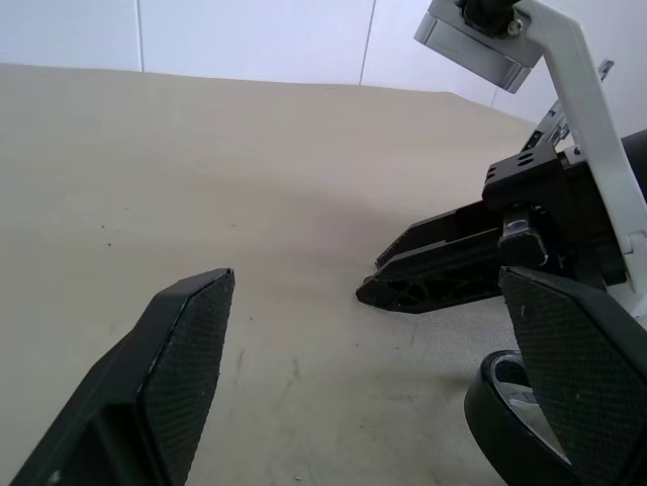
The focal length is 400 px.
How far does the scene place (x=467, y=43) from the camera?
131mm

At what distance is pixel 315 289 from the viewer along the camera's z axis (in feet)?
0.66

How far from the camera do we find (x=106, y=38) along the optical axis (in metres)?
0.54

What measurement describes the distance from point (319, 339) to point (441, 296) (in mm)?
56

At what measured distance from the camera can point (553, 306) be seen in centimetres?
7.9

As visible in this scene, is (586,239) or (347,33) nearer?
(586,239)

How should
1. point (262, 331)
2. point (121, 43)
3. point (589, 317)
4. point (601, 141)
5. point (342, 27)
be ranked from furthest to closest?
point (342, 27)
point (121, 43)
point (262, 331)
point (601, 141)
point (589, 317)

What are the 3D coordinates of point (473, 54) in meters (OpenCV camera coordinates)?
(0.050, -0.066, 0.133)

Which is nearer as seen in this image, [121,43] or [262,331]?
[262,331]

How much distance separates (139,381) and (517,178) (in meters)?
0.14

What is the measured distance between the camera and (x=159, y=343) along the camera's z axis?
0.211 ft

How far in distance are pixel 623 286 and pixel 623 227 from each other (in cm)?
2.6

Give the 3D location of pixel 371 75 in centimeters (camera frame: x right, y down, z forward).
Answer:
(8.9, -35.2, 79.4)

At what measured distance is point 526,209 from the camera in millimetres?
143

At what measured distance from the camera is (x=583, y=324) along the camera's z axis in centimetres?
7.0

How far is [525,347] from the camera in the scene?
0.09m

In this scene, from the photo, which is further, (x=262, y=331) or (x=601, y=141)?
(x=262, y=331)

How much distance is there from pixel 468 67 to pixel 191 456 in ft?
0.47

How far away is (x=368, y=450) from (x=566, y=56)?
13.9 cm

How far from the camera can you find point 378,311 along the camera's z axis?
0.19m

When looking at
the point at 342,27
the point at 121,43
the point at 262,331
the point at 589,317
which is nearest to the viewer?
the point at 589,317

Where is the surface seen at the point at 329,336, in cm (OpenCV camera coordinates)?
(0.1, 3.8, 17.4)
